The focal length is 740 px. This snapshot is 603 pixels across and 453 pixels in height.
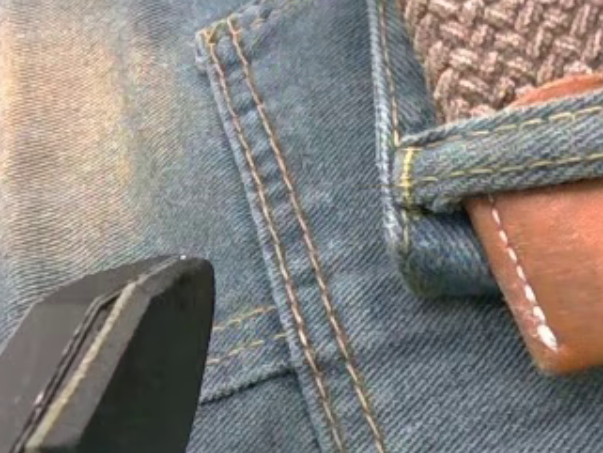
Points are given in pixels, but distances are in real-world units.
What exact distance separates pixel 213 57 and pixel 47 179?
39 mm

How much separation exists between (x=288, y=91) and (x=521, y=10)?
53mm

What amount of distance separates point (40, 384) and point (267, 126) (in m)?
0.078

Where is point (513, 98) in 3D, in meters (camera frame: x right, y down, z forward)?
(0.026, -0.016, 0.089)

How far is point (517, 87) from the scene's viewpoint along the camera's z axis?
90 millimetres

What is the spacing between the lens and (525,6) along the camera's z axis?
9.4 cm

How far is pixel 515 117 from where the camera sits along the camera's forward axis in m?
0.090

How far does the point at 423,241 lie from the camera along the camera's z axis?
0.096 metres

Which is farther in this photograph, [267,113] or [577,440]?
[267,113]

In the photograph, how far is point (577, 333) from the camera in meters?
0.081

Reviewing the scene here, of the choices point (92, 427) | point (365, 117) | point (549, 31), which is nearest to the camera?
point (92, 427)

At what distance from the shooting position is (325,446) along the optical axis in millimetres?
107

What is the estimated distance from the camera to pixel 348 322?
113 millimetres

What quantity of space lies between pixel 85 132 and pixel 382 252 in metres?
0.069

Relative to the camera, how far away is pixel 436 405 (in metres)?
0.104

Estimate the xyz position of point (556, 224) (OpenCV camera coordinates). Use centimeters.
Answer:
(3.0, 0.0, 8.5)

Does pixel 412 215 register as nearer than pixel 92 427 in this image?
No

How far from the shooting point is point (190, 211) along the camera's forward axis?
13.7 centimetres

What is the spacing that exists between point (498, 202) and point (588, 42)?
0.022m

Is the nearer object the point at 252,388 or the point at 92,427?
the point at 92,427

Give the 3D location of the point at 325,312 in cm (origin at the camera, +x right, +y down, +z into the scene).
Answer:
(0.4, 1.3, 11.6)

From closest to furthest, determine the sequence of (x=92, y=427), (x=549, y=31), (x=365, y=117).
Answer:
(x=92, y=427) < (x=549, y=31) < (x=365, y=117)

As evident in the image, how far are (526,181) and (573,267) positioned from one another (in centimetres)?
1.3
